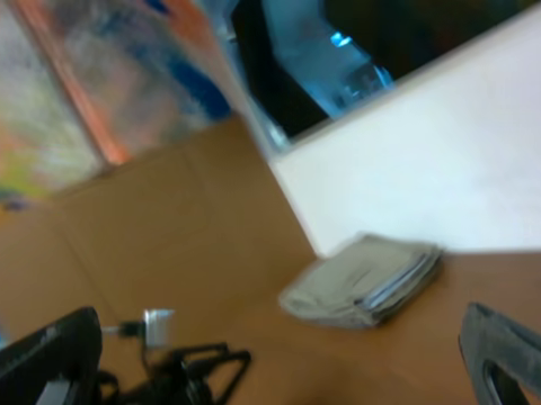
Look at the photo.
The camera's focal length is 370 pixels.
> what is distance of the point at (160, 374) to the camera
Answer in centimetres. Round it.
42
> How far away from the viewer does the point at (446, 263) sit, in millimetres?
728
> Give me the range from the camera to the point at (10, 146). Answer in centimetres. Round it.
95
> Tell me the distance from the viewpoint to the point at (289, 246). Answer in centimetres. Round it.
116
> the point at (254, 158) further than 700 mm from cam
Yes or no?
Yes.
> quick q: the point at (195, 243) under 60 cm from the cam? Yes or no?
No.
